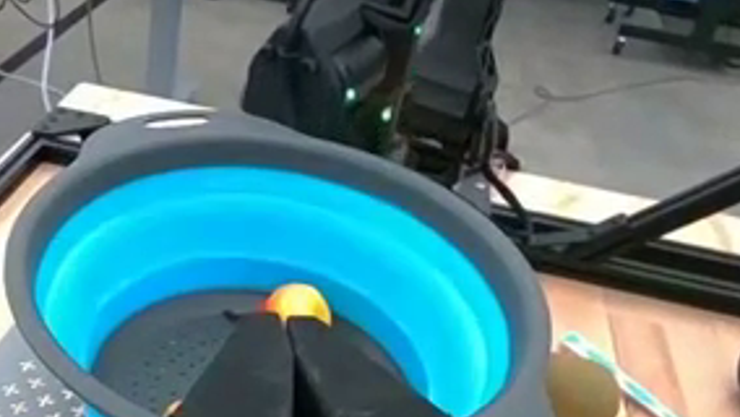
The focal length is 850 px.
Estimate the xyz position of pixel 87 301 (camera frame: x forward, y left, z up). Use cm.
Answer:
(33.9, 11.9, -3.9)

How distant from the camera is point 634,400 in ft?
2.158

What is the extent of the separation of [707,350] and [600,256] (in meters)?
0.109

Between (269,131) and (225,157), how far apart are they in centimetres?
2.5

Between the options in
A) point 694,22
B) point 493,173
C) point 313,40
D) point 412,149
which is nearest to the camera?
point 313,40

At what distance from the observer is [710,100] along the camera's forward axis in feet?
11.830

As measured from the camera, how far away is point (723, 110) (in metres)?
3.545

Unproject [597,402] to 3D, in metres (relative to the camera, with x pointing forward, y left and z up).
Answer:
(0.597, -0.147, -0.129)

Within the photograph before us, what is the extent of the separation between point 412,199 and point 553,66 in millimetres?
3376

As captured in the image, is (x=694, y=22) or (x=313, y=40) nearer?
(x=313, y=40)

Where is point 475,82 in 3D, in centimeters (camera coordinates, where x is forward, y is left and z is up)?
(70.2, -8.0, 10.1)

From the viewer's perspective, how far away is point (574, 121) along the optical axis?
3203 millimetres

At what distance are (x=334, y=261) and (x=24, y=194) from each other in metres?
0.432

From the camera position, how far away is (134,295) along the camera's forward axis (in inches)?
14.58

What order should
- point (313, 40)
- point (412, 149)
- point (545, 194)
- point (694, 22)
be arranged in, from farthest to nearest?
point (694, 22)
point (545, 194)
point (412, 149)
point (313, 40)

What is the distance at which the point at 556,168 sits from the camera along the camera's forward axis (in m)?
2.868

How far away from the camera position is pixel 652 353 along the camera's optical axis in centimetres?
71.2

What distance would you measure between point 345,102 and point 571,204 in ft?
1.555

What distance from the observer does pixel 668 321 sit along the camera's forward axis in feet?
2.484

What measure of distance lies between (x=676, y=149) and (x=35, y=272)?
308.8 cm

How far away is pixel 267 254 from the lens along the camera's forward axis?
399mm

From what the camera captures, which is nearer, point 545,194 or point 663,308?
point 663,308

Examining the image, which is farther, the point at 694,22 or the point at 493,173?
the point at 694,22
